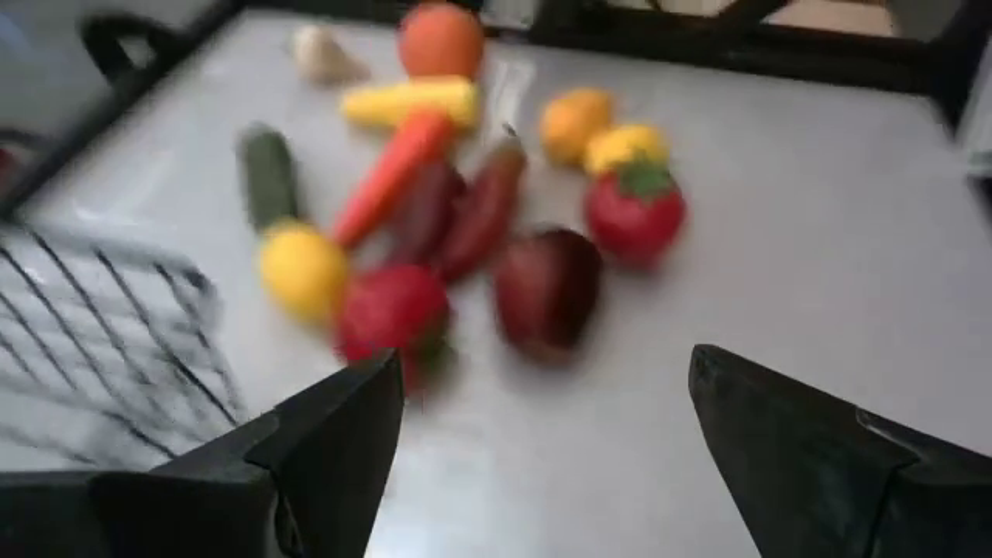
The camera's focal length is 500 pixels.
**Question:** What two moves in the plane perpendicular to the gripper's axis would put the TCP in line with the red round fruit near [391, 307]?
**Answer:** Left by 0.07 m, down by 0.04 m

